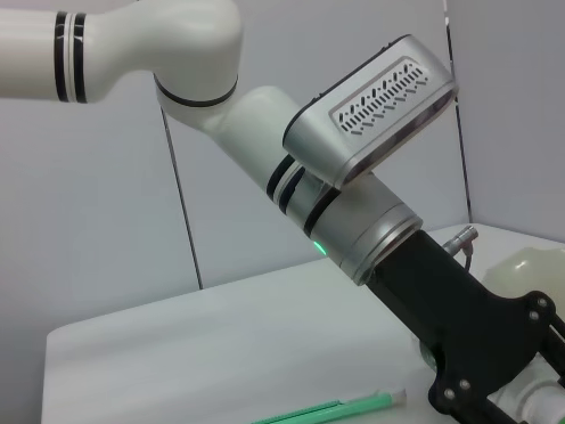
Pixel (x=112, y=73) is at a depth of 44 centimeters.
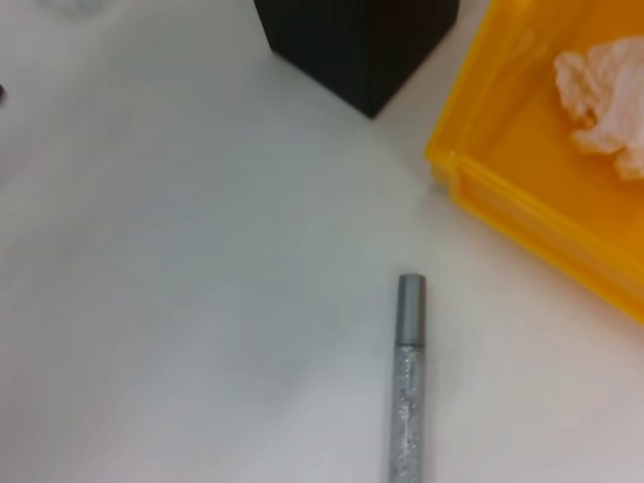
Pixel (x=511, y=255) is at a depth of 29 centimeters.
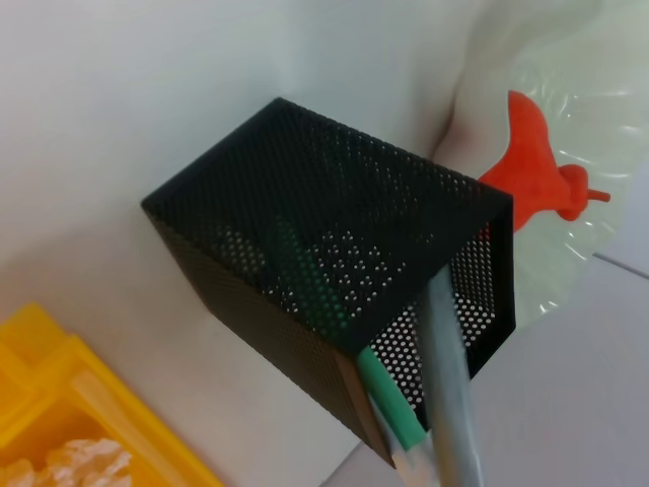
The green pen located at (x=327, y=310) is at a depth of 17 centimeters.
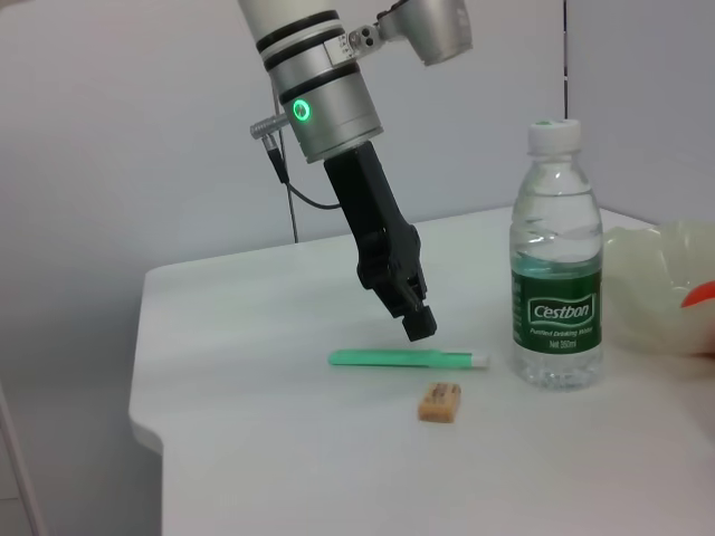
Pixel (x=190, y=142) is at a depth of 84 centimeters.
